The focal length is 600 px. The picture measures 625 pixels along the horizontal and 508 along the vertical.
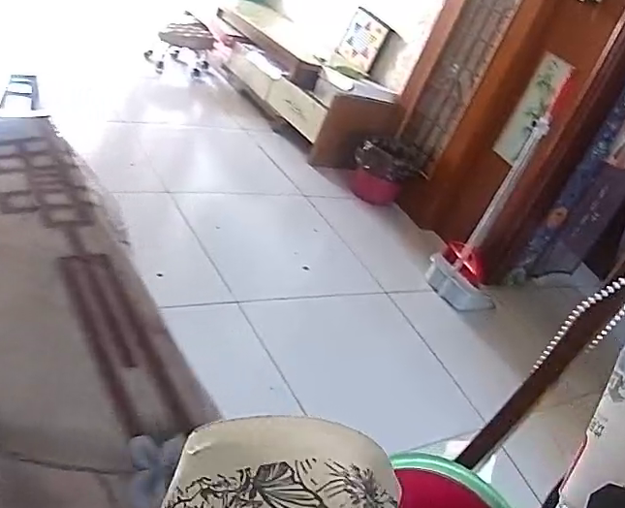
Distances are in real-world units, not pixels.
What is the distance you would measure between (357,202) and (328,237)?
1.286ft

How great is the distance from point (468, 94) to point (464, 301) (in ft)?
2.878

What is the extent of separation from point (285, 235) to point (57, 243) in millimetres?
1658

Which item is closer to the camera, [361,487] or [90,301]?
[361,487]

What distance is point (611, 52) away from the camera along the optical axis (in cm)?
188.8

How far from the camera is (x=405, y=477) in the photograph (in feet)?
1.665

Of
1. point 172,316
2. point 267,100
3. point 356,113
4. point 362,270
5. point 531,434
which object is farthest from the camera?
point 267,100

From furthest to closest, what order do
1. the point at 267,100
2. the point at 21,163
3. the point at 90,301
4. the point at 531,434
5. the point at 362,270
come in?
the point at 267,100, the point at 362,270, the point at 531,434, the point at 21,163, the point at 90,301

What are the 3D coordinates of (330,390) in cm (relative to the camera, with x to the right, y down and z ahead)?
(5.0, 35.7, 154.8)

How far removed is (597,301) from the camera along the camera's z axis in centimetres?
56.5

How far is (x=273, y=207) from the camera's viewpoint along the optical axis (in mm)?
2244

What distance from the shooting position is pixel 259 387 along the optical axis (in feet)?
4.769

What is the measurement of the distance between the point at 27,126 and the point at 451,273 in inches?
69.56

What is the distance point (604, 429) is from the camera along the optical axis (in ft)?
0.617

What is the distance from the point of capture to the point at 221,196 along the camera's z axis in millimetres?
2180

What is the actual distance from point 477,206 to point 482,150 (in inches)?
9.22

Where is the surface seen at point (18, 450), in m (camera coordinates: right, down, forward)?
(-0.167, 0.106, 0.296)

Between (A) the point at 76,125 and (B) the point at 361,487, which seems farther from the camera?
(A) the point at 76,125

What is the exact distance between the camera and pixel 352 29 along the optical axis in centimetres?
296.2

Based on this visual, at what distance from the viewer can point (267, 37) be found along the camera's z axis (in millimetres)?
2990

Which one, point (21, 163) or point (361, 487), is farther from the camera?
point (21, 163)

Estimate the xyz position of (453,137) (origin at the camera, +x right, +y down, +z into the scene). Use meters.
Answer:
(0.589, -0.505, 2.431)

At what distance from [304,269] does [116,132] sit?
3.347ft
